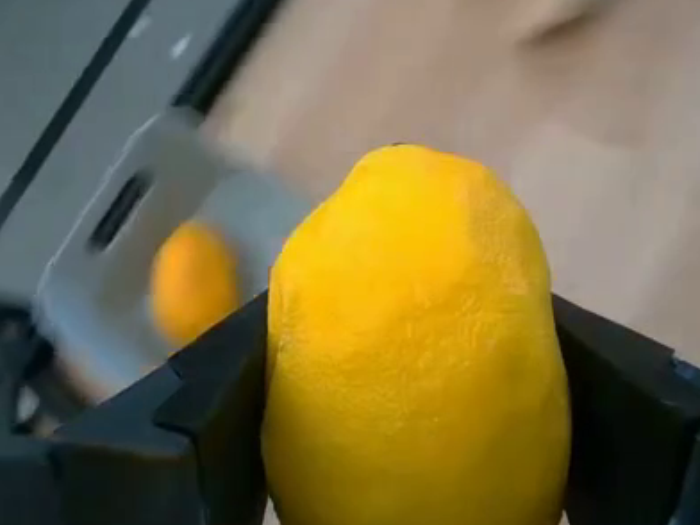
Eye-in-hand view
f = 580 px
<question>Locate a yellow lemon with one point. Answer unknown if you can't see it.</question>
<answer>(x=411, y=343)</answer>
